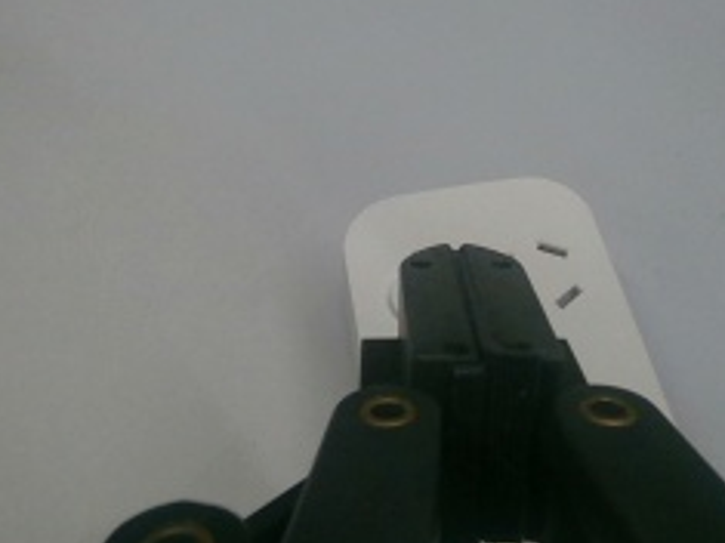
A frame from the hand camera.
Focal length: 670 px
How distant is the spot at (251,390) from the spot at (590,408) (inches)? Just the number. 5.1
How distant is the spot at (664,131) from the spot at (686,411) (inches)? Just the number. 4.0
How distant is the spot at (81,205) from the spot at (640,183) (inches)? Just the number. 7.2
